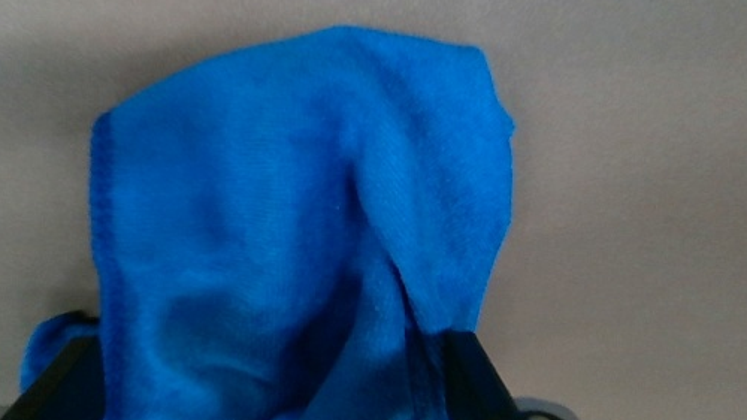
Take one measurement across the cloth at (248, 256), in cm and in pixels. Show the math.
Actual span ≈ 10.2 cm
Opposite edges: (91, 210), (475, 324)
Span in pixels = √((475 - 91)² + (324 - 210)²) = 401 px
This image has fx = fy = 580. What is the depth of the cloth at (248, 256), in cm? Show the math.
Distance = focal length × actual span / span in pixels = 580 × 10.2 / 401 = 14.8 cm
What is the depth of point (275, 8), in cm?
15.4
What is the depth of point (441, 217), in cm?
14.4
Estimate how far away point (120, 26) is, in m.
0.154
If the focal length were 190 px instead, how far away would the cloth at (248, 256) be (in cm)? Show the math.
Distance = focal length × actual span / span in pixels = 190 × 10.2 / 401 = 4.8 cm
